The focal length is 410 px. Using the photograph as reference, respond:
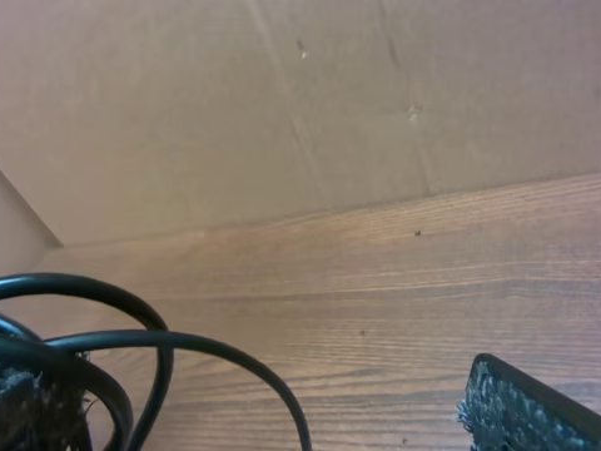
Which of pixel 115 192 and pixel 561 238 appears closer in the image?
pixel 561 238

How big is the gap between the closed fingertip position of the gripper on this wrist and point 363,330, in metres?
0.33

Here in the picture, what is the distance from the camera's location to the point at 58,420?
79 millimetres

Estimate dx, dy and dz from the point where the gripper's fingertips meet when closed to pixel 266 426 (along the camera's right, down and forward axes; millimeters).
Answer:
(-27, 148, 272)

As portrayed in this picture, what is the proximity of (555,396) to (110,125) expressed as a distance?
680mm

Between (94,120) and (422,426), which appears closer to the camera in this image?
(422,426)

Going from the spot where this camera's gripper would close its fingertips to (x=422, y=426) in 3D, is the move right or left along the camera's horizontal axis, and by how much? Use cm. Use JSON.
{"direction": "right", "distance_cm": 9.8}

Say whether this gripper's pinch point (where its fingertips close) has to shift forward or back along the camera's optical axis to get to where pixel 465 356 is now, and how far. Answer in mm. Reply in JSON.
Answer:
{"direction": "forward", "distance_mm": 252}

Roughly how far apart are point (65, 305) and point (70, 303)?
0.01 meters

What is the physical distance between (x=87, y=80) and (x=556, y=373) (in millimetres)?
665

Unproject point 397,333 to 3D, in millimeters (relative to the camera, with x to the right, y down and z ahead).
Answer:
(92, 103, 391)

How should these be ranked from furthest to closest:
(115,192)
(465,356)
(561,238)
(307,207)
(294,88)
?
(115,192) > (307,207) > (294,88) > (561,238) > (465,356)

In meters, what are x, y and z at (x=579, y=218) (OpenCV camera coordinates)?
(0.276, -0.007, 0.414)

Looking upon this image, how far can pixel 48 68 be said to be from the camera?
59.5 cm

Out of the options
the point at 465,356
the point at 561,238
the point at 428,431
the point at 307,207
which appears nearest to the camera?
the point at 428,431

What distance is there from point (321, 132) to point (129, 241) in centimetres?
49.0

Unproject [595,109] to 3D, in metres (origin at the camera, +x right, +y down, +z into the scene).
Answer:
(0.295, -0.116, 0.417)

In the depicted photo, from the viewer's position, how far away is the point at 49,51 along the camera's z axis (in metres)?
0.57

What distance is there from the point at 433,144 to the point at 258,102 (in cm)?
22.4

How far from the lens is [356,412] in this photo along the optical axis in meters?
0.35

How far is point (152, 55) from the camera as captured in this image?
52.6 centimetres

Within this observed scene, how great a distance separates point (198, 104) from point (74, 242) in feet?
1.75

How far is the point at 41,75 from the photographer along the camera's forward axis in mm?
607

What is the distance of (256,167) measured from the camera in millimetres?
592

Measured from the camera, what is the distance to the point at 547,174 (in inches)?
18.64

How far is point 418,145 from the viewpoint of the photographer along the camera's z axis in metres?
0.50

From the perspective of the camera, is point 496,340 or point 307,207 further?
point 307,207
